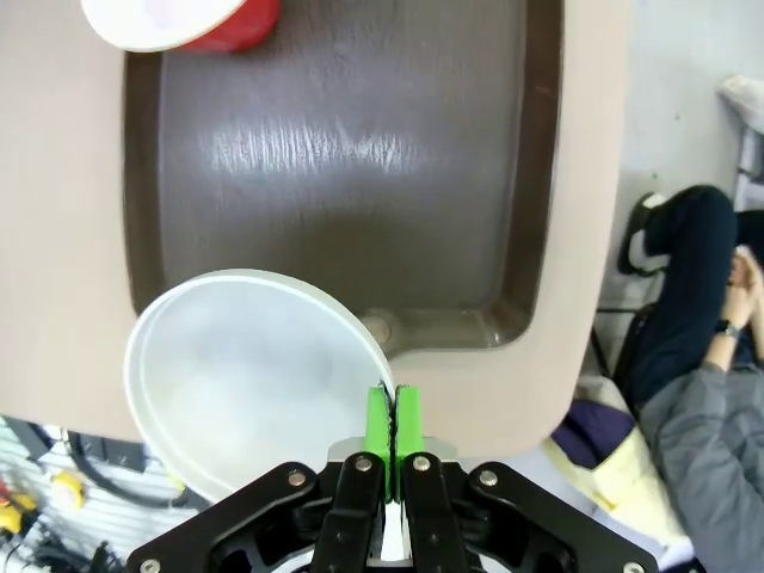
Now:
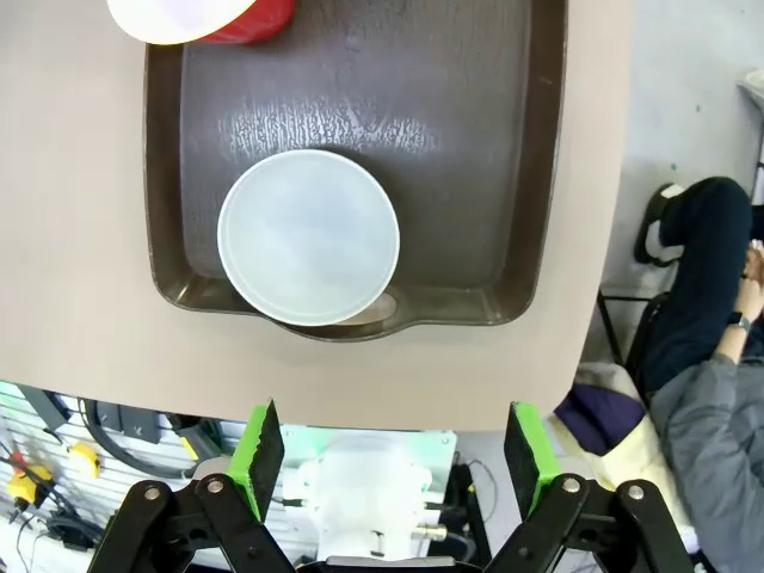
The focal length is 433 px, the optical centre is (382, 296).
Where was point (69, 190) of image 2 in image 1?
[43, 210]
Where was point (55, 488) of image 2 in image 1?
[40, 518]
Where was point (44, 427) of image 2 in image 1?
[27, 456]
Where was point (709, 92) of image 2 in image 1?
[689, 101]
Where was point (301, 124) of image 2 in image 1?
[287, 138]
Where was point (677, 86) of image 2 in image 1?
[657, 96]
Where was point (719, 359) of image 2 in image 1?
[708, 368]
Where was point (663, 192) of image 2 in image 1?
[645, 202]
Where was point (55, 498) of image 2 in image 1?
[40, 527]
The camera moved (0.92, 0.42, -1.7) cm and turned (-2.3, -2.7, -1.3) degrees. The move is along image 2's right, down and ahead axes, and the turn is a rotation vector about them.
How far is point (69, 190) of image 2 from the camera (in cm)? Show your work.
Match in image 1: (43, 210)
Lens distortion: too large to triangulate
Estimated depth ~ 29.2 cm
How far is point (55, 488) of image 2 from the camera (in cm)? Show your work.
Match in image 1: (40, 518)
Lens distortion: too large to triangulate
Estimated depth ~ 63.3 cm
